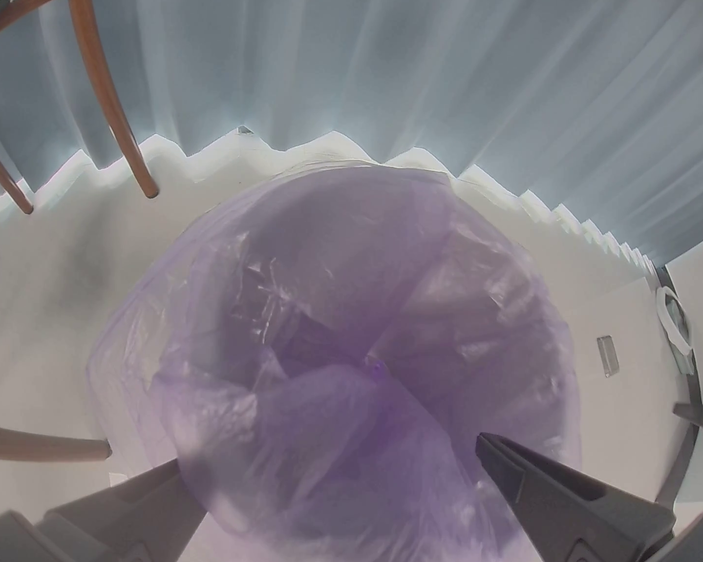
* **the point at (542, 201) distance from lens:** 668 millimeters
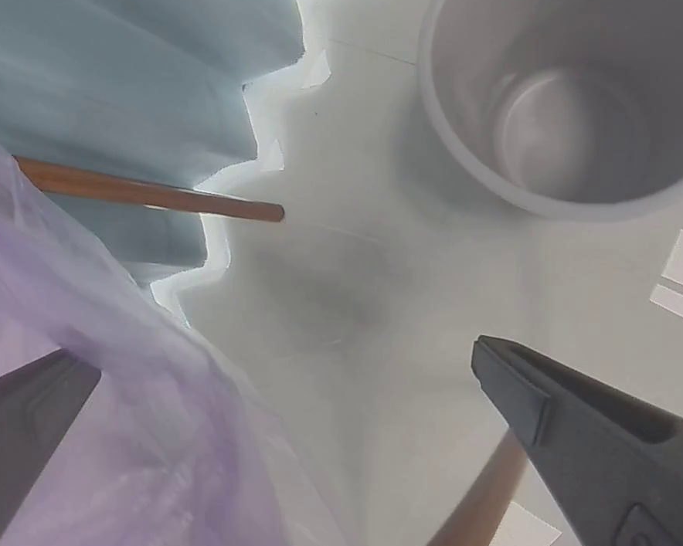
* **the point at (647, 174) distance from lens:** 374 millimeters
